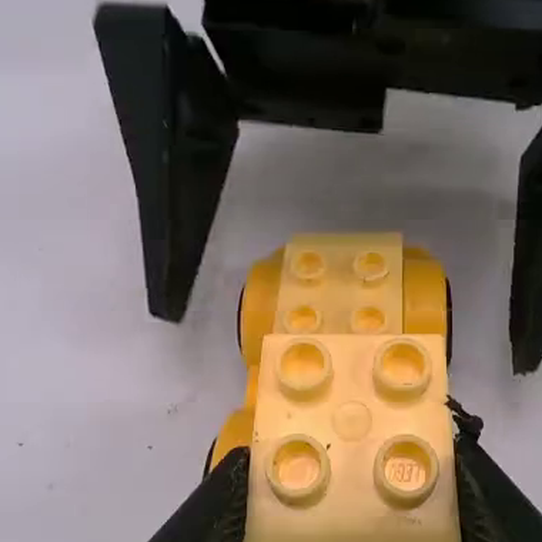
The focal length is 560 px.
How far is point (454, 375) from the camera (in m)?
0.169
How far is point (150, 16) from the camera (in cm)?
13.1
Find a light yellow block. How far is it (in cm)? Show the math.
Pixel: (353, 511)
Edge pixels: (250, 471), (454, 471)
Apparent size = 454 − 250 = 204 px
Real size ≈ 3.1 cm
Distance = focal length × real size / apparent size = 560 × 3.1 / 204 = 8.5 cm
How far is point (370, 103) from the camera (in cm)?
17.3
